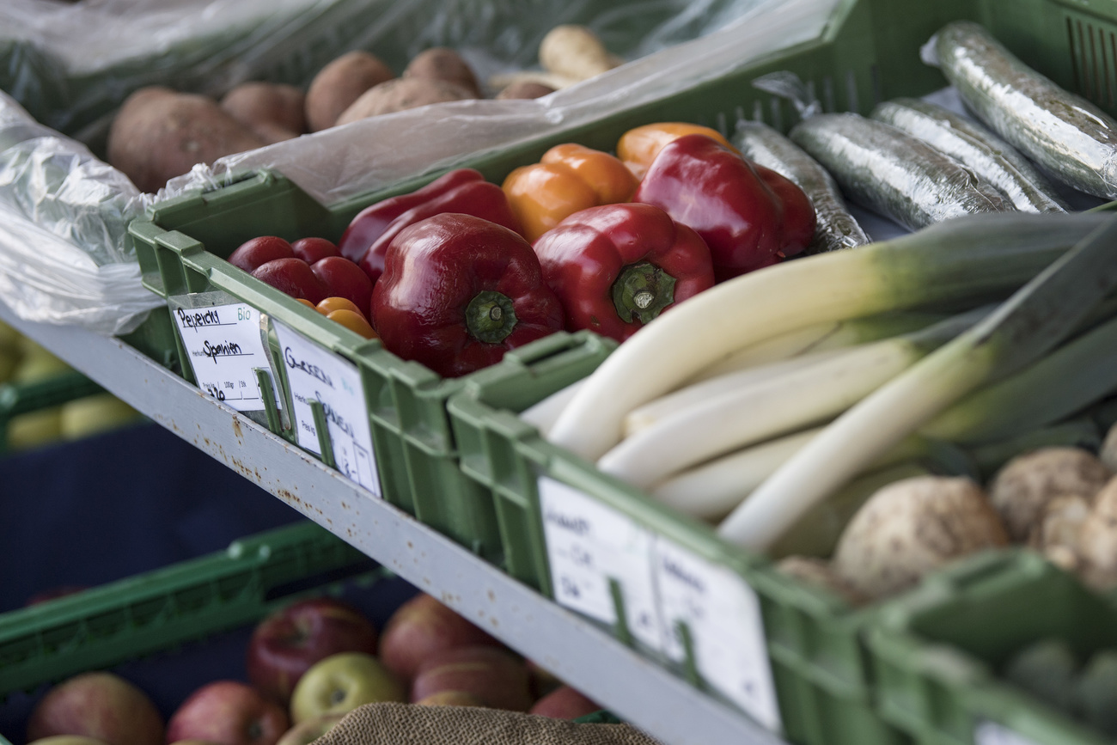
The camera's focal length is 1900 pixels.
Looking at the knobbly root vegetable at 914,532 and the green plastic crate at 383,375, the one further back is the green plastic crate.
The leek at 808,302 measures 3.3 centimeters across.
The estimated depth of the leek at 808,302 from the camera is 100.3 centimeters.
